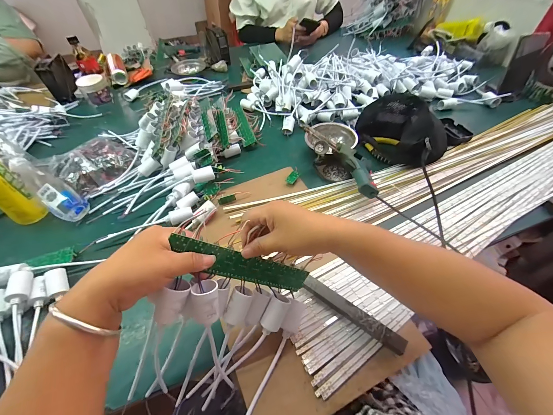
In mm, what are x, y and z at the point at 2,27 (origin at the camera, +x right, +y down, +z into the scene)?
(-910, -597, 806)

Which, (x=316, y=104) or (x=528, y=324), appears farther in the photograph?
(x=316, y=104)

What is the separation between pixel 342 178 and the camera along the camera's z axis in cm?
56.6

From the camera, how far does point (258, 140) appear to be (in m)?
0.661

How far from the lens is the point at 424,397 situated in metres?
0.412

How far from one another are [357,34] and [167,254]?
127.4 cm

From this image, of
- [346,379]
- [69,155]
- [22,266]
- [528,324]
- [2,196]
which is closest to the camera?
[528,324]

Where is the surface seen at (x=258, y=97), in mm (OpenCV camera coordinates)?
(-59, -354, 784)

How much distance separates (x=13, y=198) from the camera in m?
0.494

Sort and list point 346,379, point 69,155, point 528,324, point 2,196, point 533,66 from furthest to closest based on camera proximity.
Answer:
point 533,66, point 69,155, point 2,196, point 346,379, point 528,324

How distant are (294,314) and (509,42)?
105.6cm

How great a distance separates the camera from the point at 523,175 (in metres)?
0.530

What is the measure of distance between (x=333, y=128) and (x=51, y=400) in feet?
2.199

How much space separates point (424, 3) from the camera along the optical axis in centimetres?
101.2

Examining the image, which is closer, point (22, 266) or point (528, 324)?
point (528, 324)

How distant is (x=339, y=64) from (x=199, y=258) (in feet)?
2.606

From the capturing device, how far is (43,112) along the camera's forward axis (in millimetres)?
738

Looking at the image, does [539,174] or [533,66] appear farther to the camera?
[533,66]

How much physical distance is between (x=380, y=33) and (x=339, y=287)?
1.161 metres

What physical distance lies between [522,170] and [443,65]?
0.484m

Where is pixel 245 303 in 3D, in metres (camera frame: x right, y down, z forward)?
(-0.041, 0.124, 0.315)

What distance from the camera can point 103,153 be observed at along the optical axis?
1.933ft

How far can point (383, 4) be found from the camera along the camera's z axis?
1008mm
